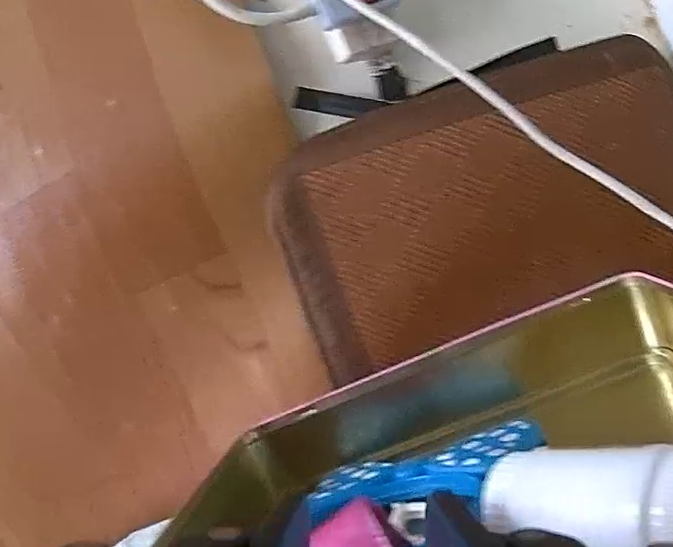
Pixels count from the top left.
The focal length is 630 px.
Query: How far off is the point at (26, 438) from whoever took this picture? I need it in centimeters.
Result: I'd say 53.3 centimeters.
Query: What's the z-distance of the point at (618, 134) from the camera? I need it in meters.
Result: Its depth is about 0.469 meters.
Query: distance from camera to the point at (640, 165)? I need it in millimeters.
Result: The camera is 472 millimeters from the point at (640, 165).
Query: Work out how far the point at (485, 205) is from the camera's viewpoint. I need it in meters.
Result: 0.479 meters.
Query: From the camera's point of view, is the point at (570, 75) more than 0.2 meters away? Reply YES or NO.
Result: YES
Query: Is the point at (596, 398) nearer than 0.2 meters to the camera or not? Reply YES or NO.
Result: NO
